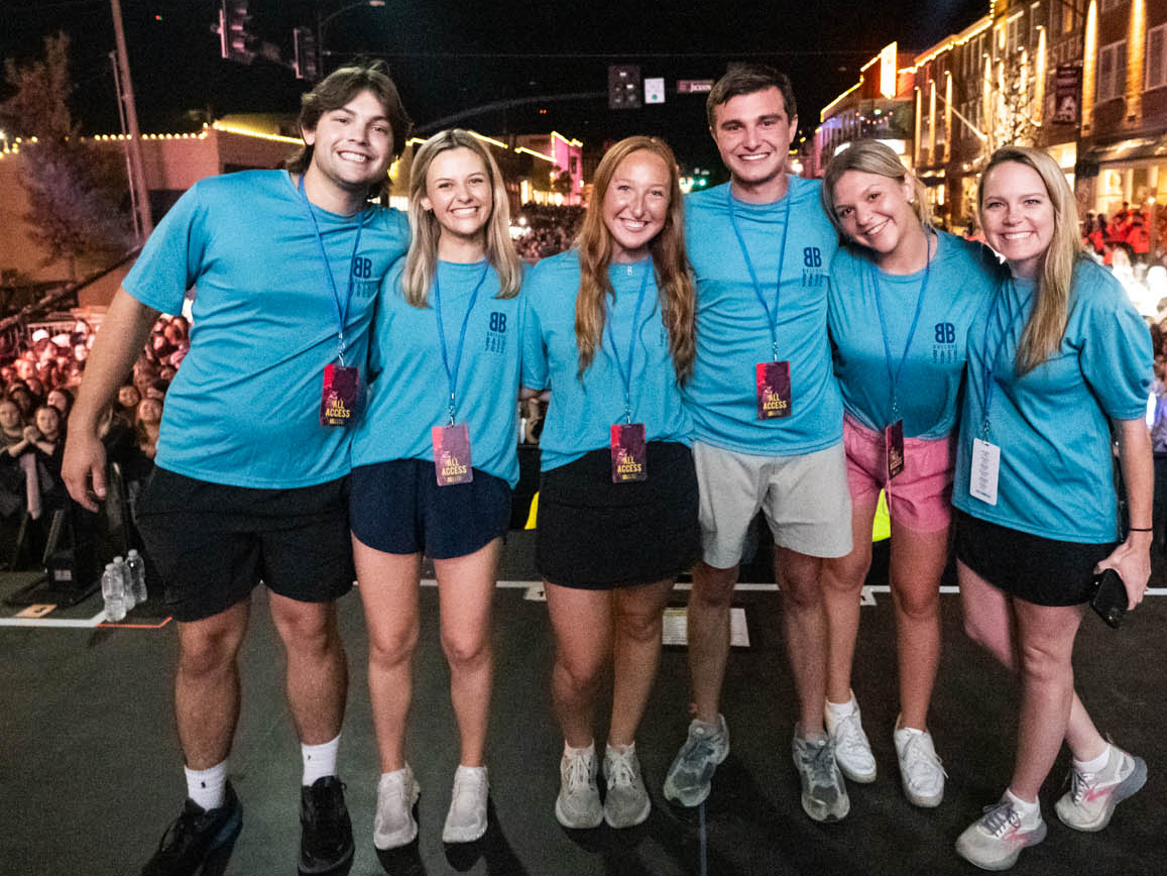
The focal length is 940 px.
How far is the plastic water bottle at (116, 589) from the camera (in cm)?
459.4
